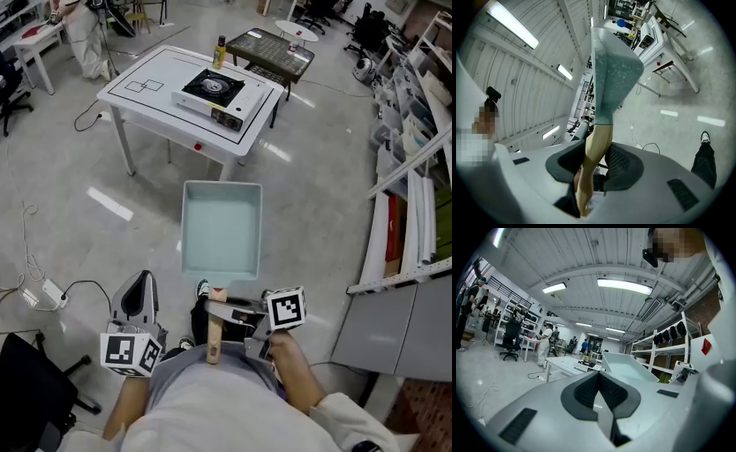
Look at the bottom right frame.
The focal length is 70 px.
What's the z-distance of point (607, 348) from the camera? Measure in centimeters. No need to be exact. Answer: 548 cm, roughly.
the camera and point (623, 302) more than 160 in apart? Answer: no
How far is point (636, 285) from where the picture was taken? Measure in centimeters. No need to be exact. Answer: Point (636, 285) sits about 102 cm away.
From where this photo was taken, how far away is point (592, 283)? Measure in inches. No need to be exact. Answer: 65 in, roughly.
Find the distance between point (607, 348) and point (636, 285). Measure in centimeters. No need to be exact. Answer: Somewhere around 484 cm.
